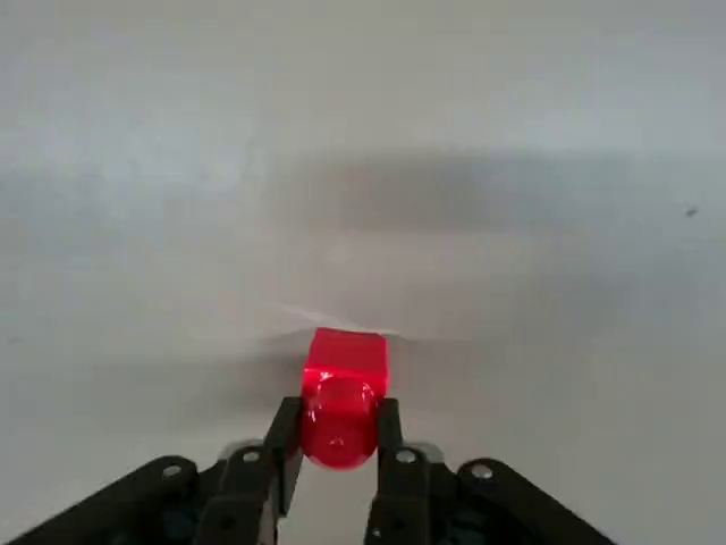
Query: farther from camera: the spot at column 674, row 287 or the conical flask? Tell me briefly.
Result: The camera can't see the conical flask from here.
Query: Give me the depth of the red block. Tell me briefly.
Result: Somewhere near 147 mm.
Query: What's the range from the camera to the spot at column 366, row 243? Tell me briefly.
Result: 182 mm.
